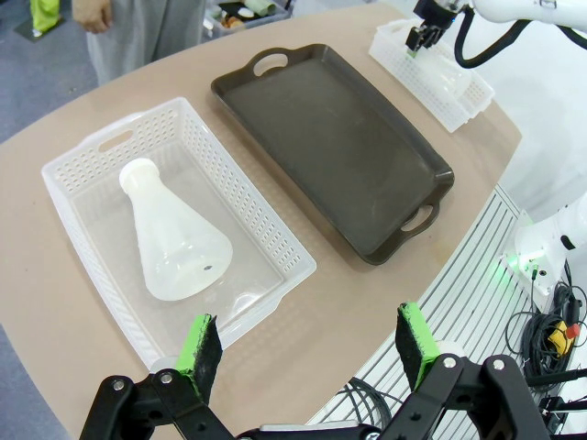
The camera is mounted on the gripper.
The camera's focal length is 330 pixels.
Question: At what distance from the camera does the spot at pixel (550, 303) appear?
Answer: 0.770 meters.

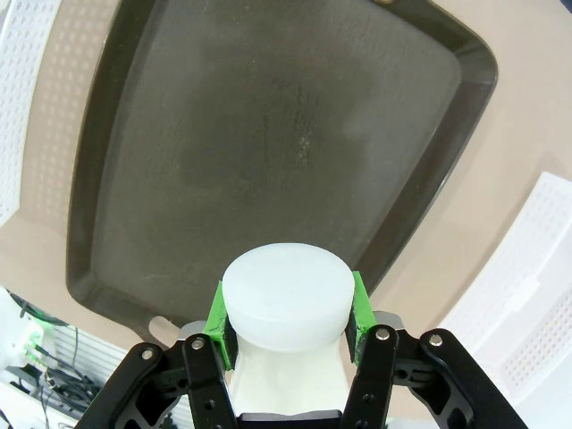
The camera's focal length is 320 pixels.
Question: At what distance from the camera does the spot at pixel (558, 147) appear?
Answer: 0.251 meters.

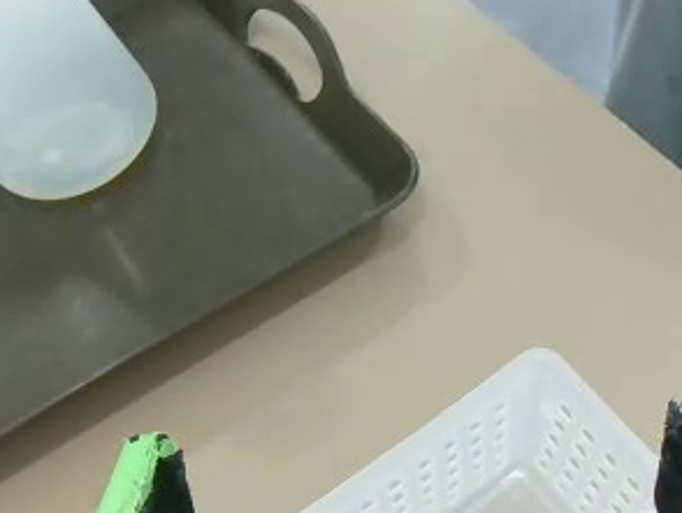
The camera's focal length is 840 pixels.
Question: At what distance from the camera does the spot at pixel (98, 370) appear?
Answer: 0.387 meters.

